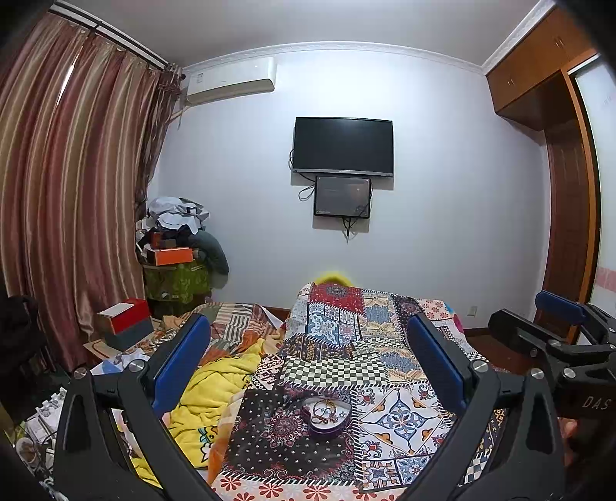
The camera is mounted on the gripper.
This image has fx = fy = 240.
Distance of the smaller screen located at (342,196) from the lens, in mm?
The depth is 1630 mm.
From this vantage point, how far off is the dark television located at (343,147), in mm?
The camera is 1587 mm from the dark television located at (343,147).
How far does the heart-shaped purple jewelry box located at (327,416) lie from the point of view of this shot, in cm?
The depth is 37.3 cm.
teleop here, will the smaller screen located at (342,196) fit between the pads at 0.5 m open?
yes
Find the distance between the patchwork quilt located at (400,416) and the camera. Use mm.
Depth: 380 mm.
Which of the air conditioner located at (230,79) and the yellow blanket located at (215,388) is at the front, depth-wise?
Going with the yellow blanket.
